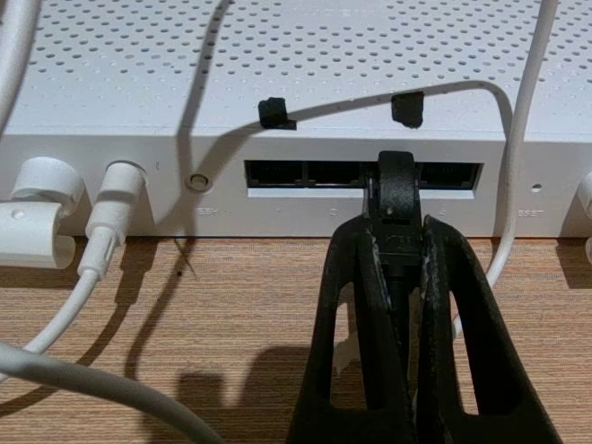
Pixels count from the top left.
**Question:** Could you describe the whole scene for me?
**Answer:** A black gripper reaches toward the row of ports on a white networking device with a perforated top. White cables run around the device, and two small black pieces of tape are stuck above the ports. It all sits on a brown wood-grain surface with shadows falling across it.

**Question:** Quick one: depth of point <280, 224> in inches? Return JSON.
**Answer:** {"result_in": 6.3}

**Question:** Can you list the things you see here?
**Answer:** A white router with a row of ports, several white cables, two small pieces of black tape, a black gripper and a wood-grain surface.

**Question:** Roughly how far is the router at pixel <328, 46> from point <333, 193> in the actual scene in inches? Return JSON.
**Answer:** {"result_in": 1.7}

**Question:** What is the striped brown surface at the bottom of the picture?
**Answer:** A wood-grain tabletop

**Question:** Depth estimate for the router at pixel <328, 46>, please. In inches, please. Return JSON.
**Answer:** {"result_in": 6.5}

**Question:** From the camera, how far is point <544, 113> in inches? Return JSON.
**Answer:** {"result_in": 5.6}

